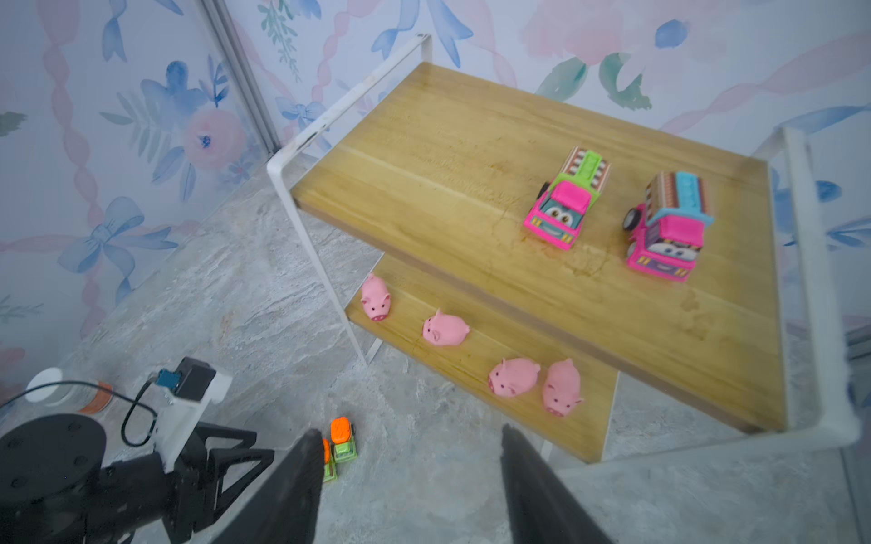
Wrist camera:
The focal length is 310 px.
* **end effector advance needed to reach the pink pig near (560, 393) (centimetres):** 14
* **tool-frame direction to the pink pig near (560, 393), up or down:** down
